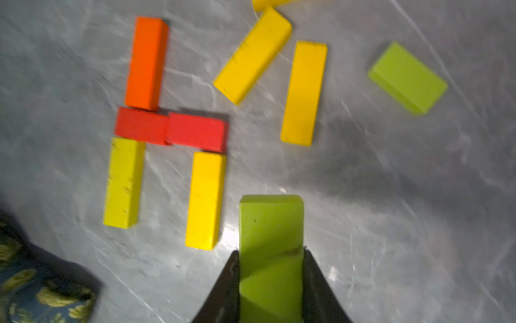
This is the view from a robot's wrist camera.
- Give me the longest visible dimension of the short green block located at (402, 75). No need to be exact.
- 6 centimeters
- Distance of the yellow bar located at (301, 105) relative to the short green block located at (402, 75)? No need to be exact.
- 9 centimeters
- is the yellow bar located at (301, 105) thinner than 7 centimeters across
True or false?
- true
